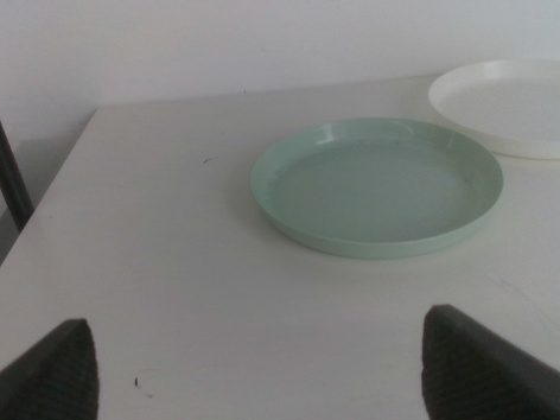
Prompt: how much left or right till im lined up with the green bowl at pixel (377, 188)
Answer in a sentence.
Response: The left/right gap between the gripper fingers and the green bowl measures 101 mm to the right.

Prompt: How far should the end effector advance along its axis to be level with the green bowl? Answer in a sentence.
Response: The forward offset of the green bowl from the gripper's fingertips along the approach axis is 308 mm.

